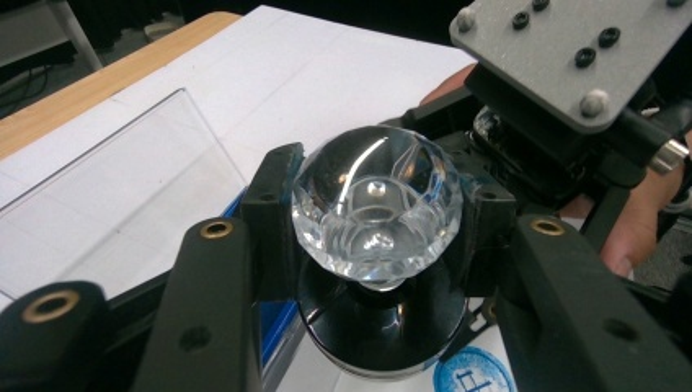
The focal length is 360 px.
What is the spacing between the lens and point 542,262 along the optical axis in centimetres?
6.7

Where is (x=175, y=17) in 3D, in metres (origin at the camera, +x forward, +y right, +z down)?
(2.009, -0.977, -1.025)

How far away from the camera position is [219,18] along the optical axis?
21.25 inches

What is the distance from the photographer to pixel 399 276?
0.268ft

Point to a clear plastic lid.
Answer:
(115, 196)

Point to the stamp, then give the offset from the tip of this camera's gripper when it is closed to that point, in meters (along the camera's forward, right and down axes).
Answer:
(379,319), offset (-0.012, 0.004, 0.038)

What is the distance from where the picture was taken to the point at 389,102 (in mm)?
376

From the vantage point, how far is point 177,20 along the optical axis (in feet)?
6.525

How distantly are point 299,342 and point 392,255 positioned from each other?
0.487 ft

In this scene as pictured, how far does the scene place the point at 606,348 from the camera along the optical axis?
0.163 ft

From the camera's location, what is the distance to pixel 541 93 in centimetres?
9.0

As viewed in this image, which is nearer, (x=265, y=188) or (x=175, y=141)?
(x=265, y=188)

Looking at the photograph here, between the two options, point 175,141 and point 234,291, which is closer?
point 234,291

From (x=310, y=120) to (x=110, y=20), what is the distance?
1861 millimetres

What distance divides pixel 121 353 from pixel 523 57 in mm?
114

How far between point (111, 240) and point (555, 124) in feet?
0.917

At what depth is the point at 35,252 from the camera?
171 millimetres

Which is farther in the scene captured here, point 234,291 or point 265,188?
point 265,188

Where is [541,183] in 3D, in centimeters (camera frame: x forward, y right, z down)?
(13.2, 7.3, -0.5)
